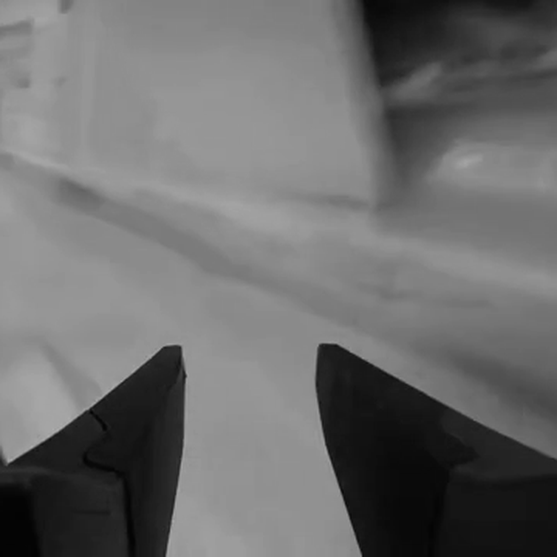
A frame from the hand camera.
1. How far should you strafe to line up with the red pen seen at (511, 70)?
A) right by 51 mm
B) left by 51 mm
A) right by 51 mm
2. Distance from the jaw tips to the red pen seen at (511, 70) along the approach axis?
15 mm.
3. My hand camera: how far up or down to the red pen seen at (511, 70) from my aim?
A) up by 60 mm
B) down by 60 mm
A) up by 60 mm
